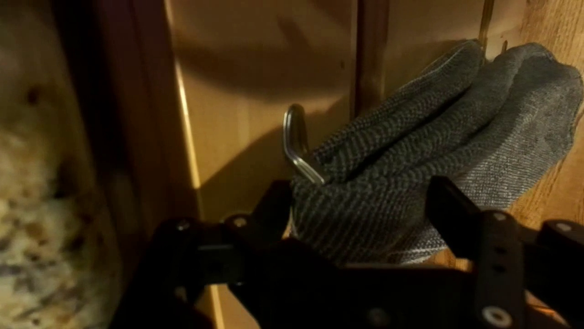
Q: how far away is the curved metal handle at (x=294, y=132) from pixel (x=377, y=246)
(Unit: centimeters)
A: Taking depth into account, pixel (x=377, y=246) and the curved metal handle at (x=294, y=132) are 6.7 centimeters apart.
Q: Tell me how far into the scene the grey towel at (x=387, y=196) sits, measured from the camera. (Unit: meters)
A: The depth of the grey towel at (x=387, y=196) is 0.153 meters.
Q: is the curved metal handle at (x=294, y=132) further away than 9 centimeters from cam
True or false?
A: True.
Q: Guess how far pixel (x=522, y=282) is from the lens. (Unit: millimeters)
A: Pixel (x=522, y=282) sits 82 millimeters from the camera.
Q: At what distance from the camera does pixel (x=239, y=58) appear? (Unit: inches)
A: The z-distance from the camera to pixel (x=239, y=58) is 5.0 inches.
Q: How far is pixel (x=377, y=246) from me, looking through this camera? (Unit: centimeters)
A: The camera is separated from pixel (x=377, y=246) by 15.9 centimeters.
